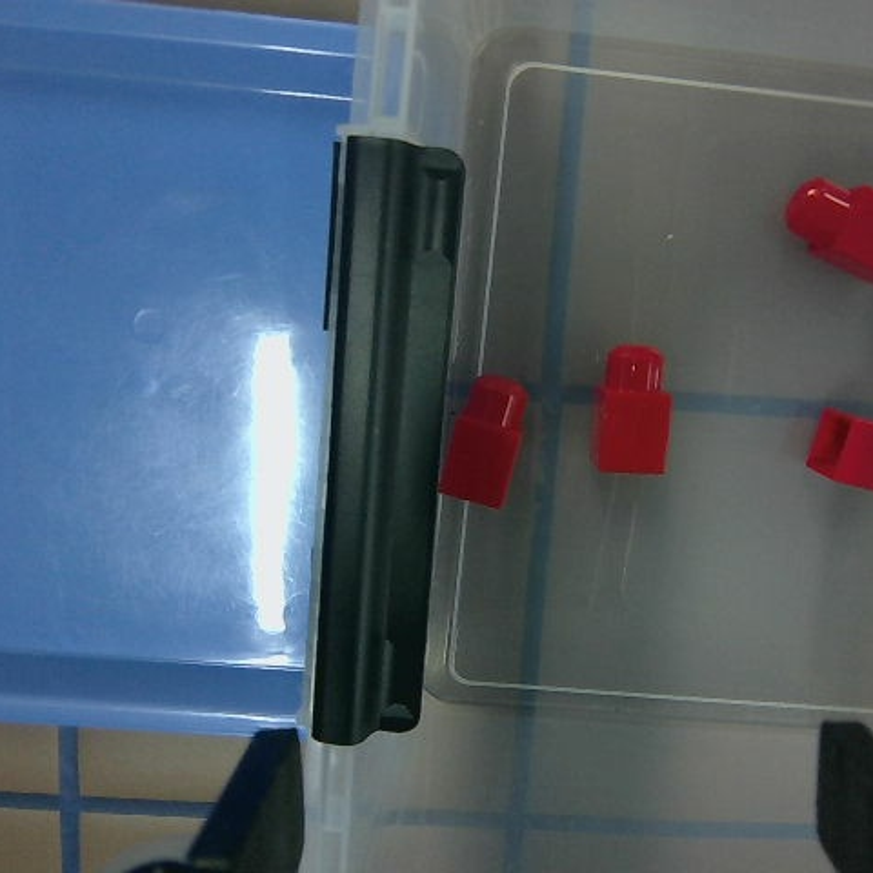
The in-plane displacement between the gripper axis and the blocks at 633,411 amounts to 5.1 cm to the right and 4.5 cm up.
For the fingertips to be even with the blocks at 633,411, the arm must advance 22.3 cm.
